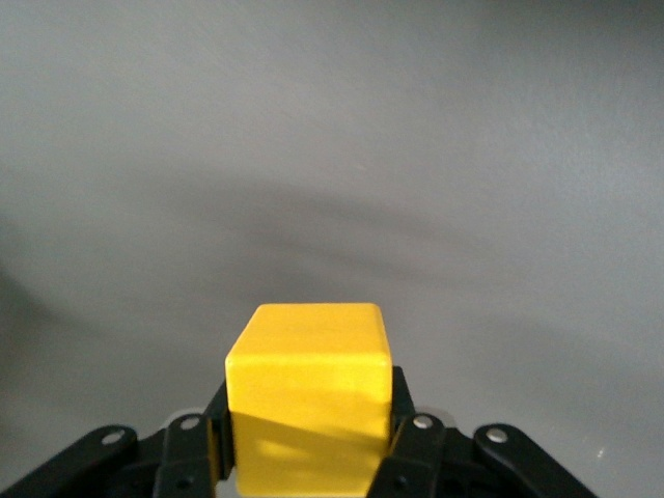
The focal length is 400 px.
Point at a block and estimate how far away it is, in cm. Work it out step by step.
Position in the image: (309, 399)
Edge pixels: (227, 400), (391, 400)
Apparent size = 391 - 227 = 164 px
True size ≈ 4.9 cm
Depth = focal length · true size / apparent size = 400 · 4.9 / 164 = 12.0 cm
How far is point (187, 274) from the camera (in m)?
0.379
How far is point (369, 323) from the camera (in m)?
0.144
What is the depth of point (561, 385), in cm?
32.5
